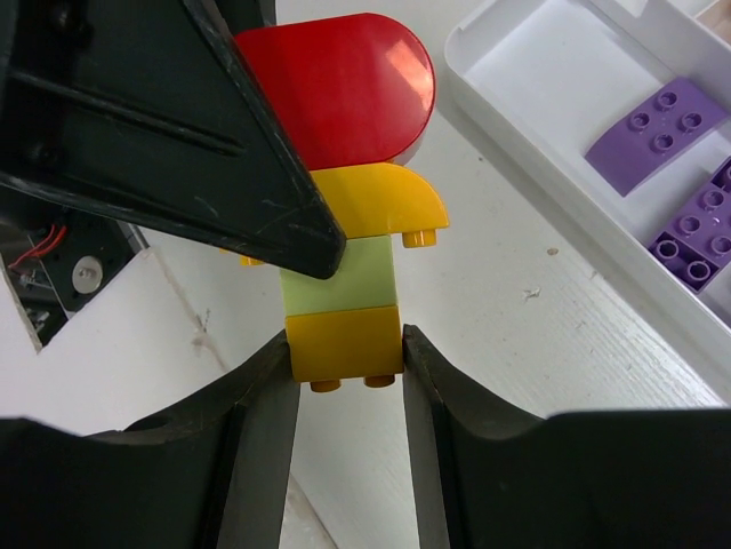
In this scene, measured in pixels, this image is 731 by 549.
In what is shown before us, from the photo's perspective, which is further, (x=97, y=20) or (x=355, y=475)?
(x=355, y=475)

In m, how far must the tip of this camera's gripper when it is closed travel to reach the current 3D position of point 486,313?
0.133

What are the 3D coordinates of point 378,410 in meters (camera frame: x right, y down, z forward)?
(0.007, 0.079, 0.270)

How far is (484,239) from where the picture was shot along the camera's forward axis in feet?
0.873

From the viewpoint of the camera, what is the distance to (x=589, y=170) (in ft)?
0.828

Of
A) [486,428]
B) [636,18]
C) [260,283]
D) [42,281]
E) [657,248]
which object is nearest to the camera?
[486,428]

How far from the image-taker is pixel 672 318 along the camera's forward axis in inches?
9.07

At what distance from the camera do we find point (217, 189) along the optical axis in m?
0.105

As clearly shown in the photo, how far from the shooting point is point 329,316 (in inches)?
5.06

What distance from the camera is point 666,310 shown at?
0.230 meters

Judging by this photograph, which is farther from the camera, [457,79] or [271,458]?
[457,79]

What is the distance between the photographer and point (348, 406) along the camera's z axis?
0.906 ft

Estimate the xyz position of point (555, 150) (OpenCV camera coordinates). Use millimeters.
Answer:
(109, -74, 260)

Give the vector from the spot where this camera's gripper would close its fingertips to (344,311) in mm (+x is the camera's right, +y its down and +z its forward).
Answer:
(-1, -10, -21)

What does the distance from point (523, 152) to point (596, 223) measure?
5.4 centimetres

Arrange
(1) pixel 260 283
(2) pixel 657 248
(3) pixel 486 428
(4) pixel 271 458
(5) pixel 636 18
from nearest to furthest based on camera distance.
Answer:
(3) pixel 486 428, (4) pixel 271 458, (2) pixel 657 248, (5) pixel 636 18, (1) pixel 260 283

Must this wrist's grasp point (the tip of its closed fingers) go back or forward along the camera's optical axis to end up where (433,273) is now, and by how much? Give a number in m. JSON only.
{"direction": "forward", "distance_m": 0.123}

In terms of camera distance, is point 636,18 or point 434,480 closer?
point 434,480

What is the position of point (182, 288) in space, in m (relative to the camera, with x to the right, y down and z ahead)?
(-0.135, 0.008, 0.327)

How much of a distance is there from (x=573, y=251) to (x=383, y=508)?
7.19 inches

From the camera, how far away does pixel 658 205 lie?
9.40 inches

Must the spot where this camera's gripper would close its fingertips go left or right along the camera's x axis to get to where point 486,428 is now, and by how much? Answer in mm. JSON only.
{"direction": "right", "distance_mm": 23}

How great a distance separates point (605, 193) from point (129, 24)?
0.779ft

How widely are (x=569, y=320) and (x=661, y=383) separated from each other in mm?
53

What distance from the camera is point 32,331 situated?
365 millimetres

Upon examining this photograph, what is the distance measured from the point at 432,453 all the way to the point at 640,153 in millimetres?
220

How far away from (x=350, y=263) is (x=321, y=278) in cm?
1.4
